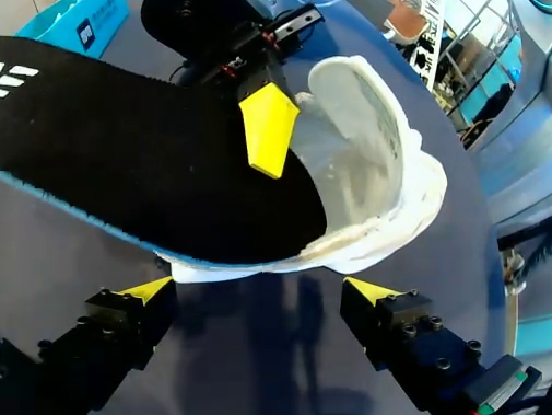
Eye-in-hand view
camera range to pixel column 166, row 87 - 0.072 metres
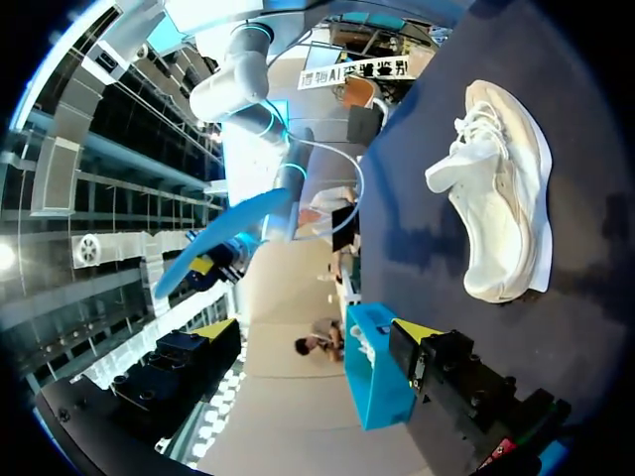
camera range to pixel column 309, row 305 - 2.604 metres
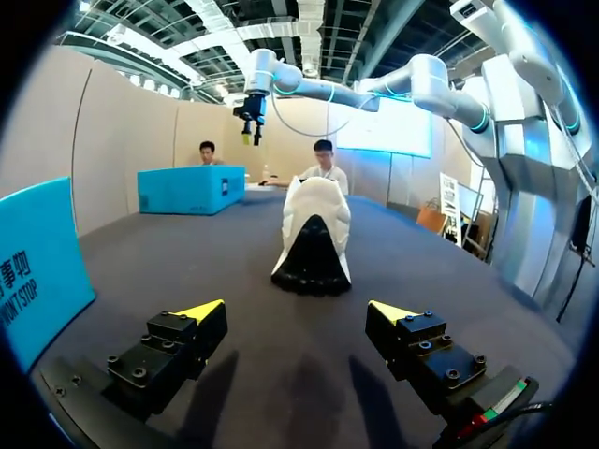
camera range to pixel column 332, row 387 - 0.099 metres
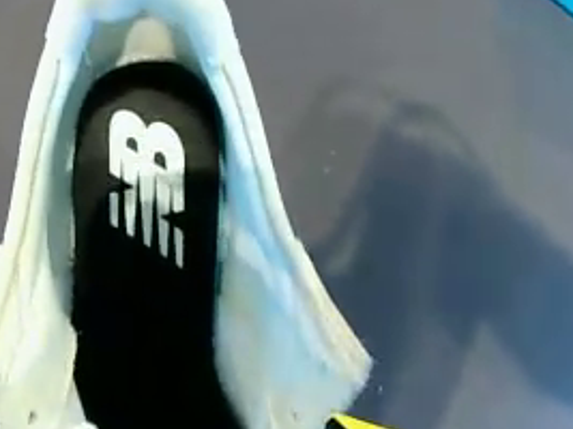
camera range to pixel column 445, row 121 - 0.267 metres
